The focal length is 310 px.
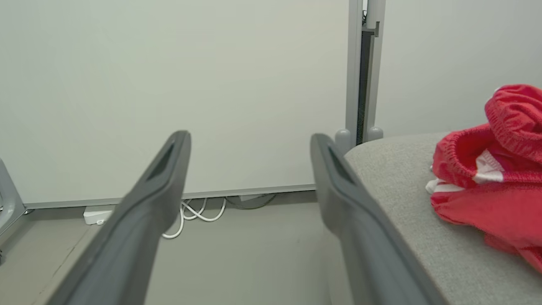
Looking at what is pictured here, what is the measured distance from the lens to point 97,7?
2.039ft

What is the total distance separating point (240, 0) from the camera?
2.070 ft

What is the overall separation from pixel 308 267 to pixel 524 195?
0.549 metres

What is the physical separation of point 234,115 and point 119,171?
1.205ft

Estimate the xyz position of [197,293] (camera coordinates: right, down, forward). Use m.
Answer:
(-0.164, 0.311, 0.687)

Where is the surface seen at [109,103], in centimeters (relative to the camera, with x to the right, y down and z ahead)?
(-40.7, -12.2, 73.1)

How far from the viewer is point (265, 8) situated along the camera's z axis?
0.641 metres

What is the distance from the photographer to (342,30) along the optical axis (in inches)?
26.49

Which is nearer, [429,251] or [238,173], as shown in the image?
[429,251]

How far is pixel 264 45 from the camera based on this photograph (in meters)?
0.681

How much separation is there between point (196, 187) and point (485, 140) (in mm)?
716

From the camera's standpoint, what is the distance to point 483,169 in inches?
11.31

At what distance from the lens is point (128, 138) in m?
0.781

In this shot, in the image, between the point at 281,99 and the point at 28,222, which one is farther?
the point at 28,222

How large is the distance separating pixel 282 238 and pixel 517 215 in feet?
2.017

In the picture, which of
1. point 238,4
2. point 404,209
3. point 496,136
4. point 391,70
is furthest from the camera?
point 391,70

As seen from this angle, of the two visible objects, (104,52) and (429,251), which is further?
(104,52)

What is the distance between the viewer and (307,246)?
785 millimetres

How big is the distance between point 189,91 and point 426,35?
565 millimetres

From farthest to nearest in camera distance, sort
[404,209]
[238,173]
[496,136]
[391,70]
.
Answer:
[238,173] → [391,70] → [404,209] → [496,136]

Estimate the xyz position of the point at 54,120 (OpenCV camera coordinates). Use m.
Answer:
(-0.563, -0.080, 0.747)

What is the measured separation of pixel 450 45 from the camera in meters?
0.696

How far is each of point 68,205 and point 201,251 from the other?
1.444 ft
